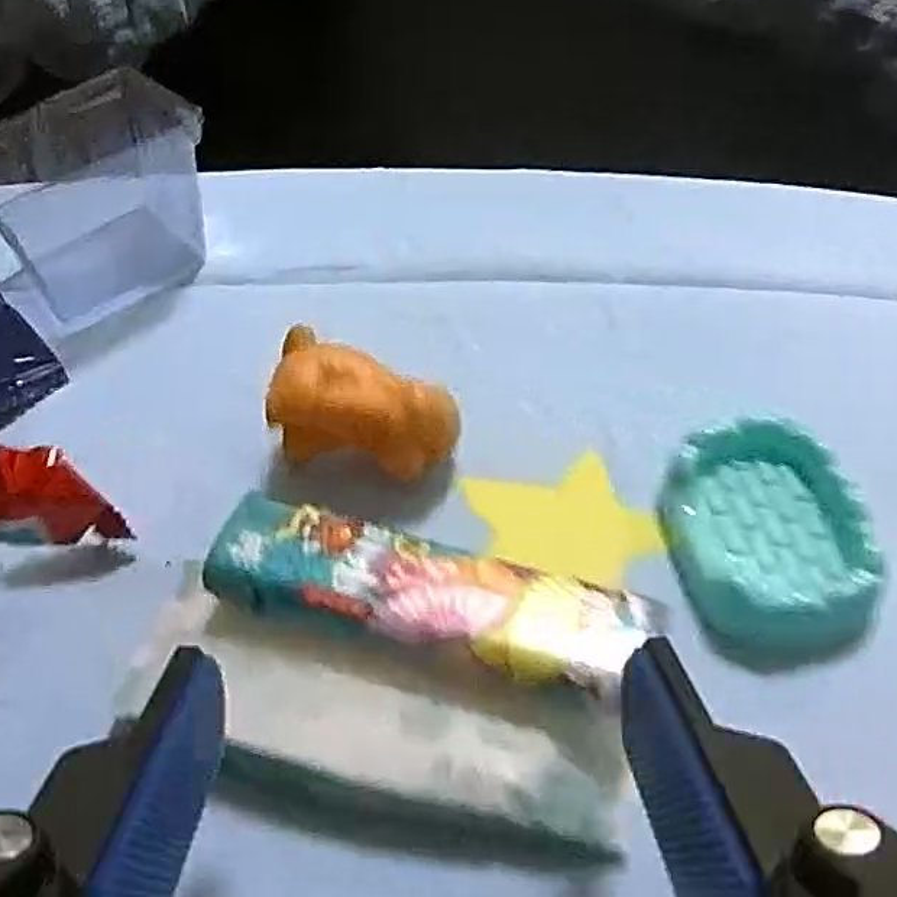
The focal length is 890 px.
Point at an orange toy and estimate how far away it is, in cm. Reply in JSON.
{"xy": [368, 415], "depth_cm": 18.3}
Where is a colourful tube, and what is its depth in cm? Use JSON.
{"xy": [426, 589], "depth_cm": 14.5}
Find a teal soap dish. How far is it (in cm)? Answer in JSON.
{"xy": [773, 546], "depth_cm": 17.0}
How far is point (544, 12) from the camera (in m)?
0.55
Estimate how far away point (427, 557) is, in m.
0.15
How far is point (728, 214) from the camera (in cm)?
26.0
